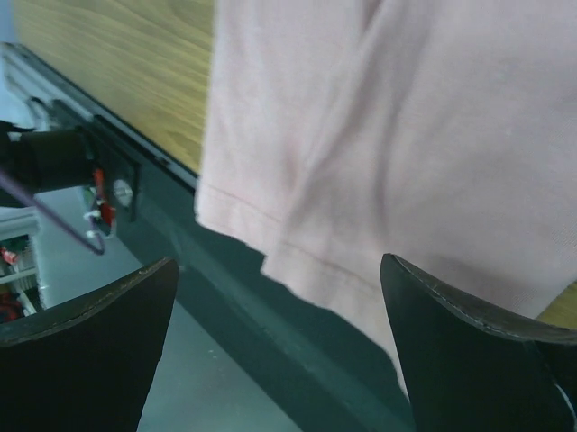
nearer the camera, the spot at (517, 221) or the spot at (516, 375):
the spot at (516, 375)
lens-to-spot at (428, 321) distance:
0.10 metres
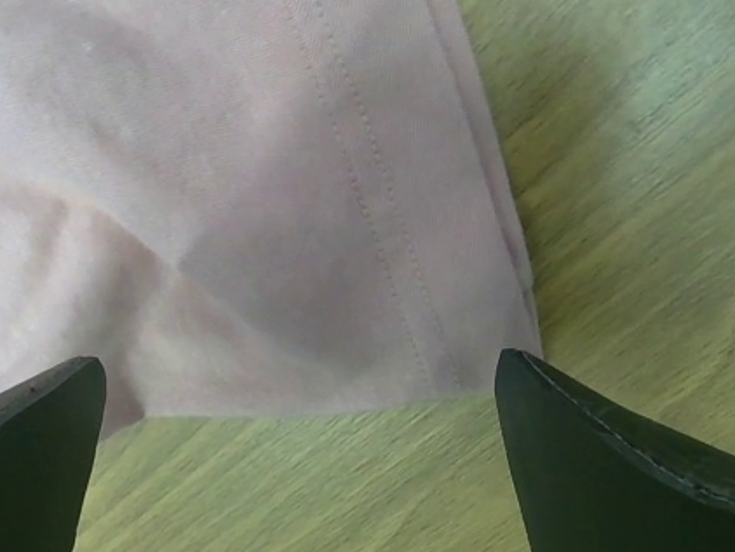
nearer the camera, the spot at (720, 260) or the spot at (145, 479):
the spot at (720, 260)
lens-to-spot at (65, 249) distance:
0.17 metres
